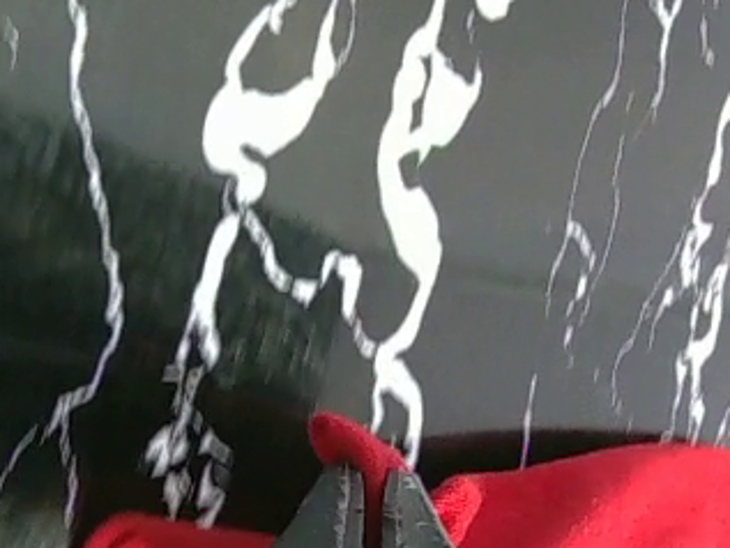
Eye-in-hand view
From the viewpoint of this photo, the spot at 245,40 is 6 in away.
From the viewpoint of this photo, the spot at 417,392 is 8 in away.
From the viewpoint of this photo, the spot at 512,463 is 9 in away.
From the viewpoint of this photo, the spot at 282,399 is 7 in away.
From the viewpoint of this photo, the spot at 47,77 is 5 in away.
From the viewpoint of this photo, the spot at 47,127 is 5 in away.
